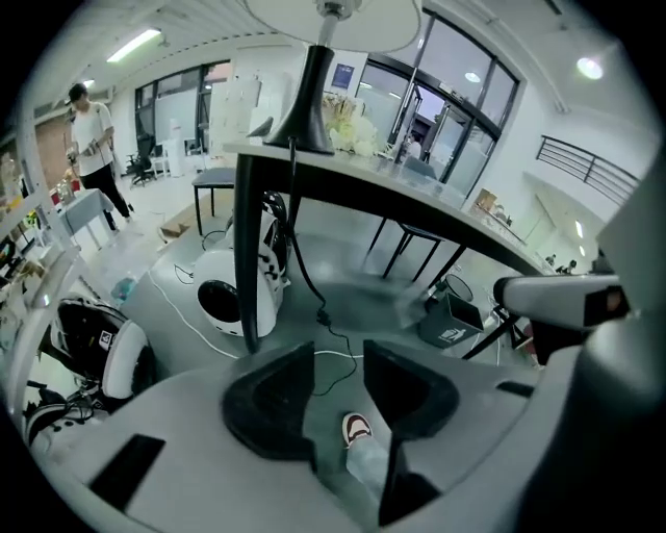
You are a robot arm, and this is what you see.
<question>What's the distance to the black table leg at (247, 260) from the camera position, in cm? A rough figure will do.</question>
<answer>The camera is 26 centimetres from the black table leg at (247, 260).</answer>
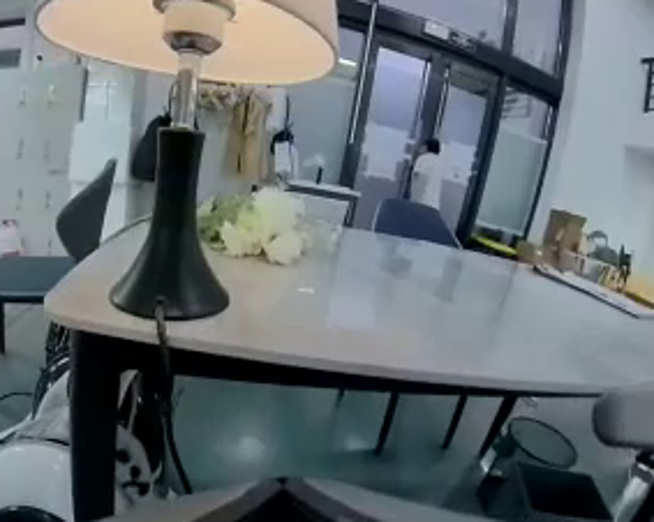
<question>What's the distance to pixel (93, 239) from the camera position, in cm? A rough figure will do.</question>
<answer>The camera is 95 centimetres from pixel (93, 239).</answer>
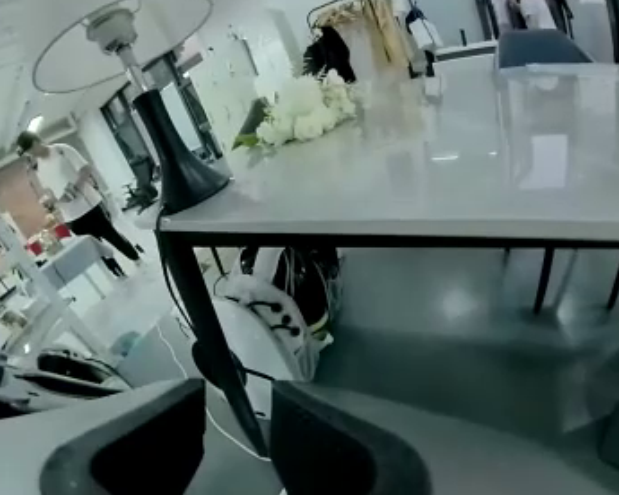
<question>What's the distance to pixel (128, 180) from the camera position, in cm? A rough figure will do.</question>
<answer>The camera is 432 centimetres from pixel (128, 180).</answer>
